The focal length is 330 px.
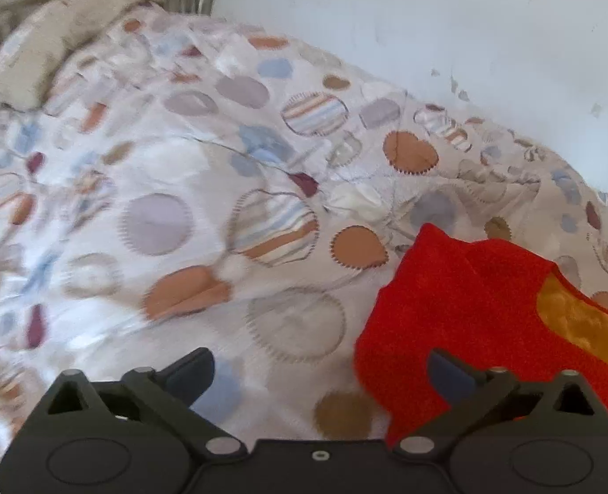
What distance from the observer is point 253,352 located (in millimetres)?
203

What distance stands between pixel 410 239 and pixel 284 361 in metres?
0.17

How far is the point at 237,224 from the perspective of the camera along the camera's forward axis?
0.27 meters

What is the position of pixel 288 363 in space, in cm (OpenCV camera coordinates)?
(-1.1, 7.4, 20.3)

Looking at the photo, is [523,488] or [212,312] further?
[212,312]

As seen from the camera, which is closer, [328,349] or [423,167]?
[328,349]

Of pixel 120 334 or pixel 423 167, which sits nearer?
pixel 120 334

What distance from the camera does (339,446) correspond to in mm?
57

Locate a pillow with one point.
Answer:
[52, 55]

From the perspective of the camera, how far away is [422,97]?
1.08 meters

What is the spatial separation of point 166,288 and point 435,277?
0.20m

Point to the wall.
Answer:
[450,32]

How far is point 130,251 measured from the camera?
0.23 metres

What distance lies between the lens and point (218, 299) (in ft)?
0.73

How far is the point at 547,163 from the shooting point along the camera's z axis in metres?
0.37

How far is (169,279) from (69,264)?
0.315ft

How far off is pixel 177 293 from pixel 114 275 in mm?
53

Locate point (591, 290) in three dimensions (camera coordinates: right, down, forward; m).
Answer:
(0.330, 0.043, 0.271)

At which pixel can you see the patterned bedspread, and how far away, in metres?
[185, 187], 0.264 metres

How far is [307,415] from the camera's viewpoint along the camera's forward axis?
179 mm
